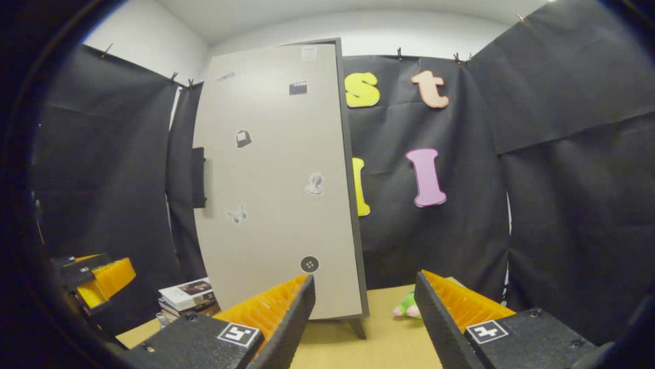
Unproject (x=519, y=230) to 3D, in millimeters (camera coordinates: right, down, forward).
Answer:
(887, 241, 723)

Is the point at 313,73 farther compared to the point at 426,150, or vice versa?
the point at 426,150

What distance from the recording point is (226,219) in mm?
434

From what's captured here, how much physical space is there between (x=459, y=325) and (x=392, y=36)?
154.8cm

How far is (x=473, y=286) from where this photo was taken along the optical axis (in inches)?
32.95

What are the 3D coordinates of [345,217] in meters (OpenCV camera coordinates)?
(0.035, 0.074, 0.439)

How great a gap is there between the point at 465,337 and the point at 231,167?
0.48 metres

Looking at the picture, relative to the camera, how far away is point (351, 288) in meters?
0.42

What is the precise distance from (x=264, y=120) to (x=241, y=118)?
2.26 inches

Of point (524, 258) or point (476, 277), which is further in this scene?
point (476, 277)

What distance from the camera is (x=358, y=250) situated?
0.43 m

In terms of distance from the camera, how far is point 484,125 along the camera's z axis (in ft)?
2.78

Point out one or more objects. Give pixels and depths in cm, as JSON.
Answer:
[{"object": "books", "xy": [186, 293], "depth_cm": 56.7}, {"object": "cabinet", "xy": [274, 185], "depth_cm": 44.4}, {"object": "toy", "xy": [407, 306], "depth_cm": 51.3}]

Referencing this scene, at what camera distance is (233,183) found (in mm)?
440

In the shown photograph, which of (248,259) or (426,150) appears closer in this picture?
(248,259)

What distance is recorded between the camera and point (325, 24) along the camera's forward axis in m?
1.21

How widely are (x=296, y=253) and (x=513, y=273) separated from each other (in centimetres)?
110.2

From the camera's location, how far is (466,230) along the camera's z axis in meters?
0.86
